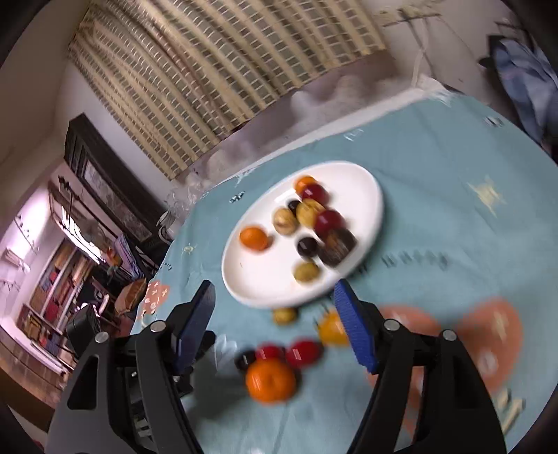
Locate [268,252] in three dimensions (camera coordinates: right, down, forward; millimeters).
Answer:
(-13, 38, 331)

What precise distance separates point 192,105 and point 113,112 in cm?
68.9

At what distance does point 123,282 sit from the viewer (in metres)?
2.587

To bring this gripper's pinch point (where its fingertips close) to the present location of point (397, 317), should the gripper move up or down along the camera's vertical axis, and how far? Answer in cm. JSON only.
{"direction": "down", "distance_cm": 4.3}

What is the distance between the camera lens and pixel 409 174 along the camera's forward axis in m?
0.245

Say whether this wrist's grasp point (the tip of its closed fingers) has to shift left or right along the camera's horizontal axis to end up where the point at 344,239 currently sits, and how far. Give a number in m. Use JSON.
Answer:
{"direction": "right", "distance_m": 0.069}

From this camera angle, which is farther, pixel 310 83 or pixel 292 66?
pixel 310 83

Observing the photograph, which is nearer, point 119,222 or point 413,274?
point 413,274

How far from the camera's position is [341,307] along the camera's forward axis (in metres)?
0.102

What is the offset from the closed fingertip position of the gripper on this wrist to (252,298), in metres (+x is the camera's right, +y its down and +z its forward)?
(-0.030, 0.048, 0.119)

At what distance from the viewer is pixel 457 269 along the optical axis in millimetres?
139

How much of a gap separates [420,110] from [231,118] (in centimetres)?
80.2

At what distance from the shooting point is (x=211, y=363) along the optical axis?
246mm

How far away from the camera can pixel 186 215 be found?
1.197 metres

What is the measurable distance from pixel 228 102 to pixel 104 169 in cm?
113.6

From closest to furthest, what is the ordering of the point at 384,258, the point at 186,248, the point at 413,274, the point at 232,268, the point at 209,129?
the point at 413,274 → the point at 384,258 → the point at 232,268 → the point at 186,248 → the point at 209,129

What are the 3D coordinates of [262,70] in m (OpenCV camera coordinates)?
(-0.061, -0.707, 0.772)

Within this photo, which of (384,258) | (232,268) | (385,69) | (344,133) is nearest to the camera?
(384,258)

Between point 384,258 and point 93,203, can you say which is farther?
point 93,203

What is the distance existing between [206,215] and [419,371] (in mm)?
609

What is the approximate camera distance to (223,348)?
0.254 meters

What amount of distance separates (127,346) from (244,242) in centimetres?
25.9

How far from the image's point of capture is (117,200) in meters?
1.385

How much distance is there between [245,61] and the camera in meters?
0.692

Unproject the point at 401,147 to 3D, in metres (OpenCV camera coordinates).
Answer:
(0.202, -0.130, 0.287)

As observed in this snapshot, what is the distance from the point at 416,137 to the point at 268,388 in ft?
1.281

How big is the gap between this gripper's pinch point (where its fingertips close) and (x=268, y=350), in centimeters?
10.2
